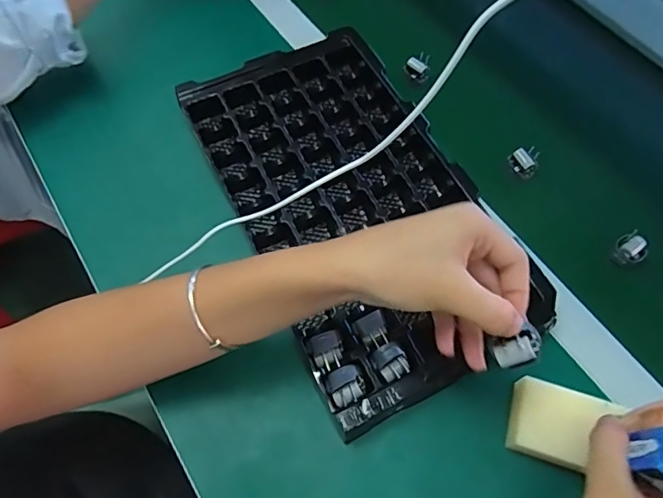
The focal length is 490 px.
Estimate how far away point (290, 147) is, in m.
0.426
